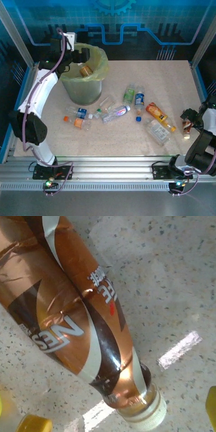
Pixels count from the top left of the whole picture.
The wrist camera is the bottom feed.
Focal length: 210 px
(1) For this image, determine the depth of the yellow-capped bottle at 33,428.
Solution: 14.5 cm
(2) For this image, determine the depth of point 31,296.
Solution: 9.4 cm
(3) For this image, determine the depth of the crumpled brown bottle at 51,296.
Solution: 9.5 cm
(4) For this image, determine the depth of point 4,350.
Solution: 17.2 cm
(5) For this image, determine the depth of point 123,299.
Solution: 15.2 cm
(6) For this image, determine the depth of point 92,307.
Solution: 10.3 cm
